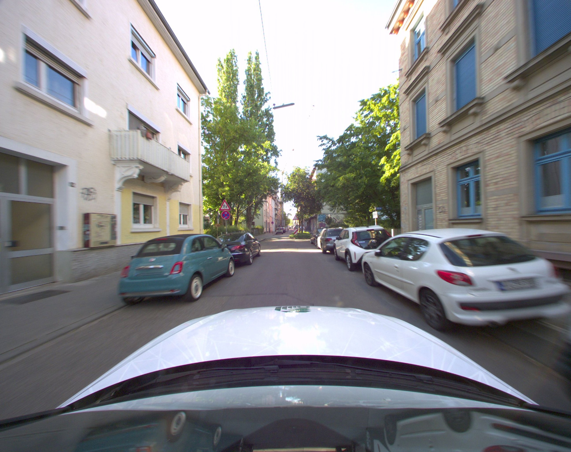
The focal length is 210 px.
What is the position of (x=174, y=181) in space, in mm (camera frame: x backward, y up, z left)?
(-10665, 2122, 5734)

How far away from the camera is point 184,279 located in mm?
4468

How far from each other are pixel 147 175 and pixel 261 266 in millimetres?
6262

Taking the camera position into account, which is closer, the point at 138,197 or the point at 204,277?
the point at 204,277

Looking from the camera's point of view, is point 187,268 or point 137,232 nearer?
point 187,268

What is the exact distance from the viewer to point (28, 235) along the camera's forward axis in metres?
6.07

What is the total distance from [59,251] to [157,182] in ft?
14.0

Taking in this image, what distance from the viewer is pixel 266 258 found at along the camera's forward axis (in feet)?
35.6

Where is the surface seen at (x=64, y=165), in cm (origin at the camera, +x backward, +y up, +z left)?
(-593, 163, 626)

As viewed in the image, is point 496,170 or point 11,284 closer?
point 11,284

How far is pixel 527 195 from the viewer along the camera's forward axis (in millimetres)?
5197

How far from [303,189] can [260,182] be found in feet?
28.0

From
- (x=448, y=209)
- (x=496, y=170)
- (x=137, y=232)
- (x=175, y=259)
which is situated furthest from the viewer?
(x=137, y=232)

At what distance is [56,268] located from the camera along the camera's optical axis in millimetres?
5949

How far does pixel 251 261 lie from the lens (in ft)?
30.6

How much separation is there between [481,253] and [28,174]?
1072cm

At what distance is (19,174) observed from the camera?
6.11 meters

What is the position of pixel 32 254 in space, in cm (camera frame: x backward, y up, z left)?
(-539, -75, 648)

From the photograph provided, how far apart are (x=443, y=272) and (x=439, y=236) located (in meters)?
0.73

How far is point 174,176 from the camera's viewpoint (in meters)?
9.85

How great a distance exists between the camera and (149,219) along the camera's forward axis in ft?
32.9

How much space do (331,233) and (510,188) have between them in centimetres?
761

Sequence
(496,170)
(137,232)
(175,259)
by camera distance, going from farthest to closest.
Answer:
1. (137,232)
2. (496,170)
3. (175,259)
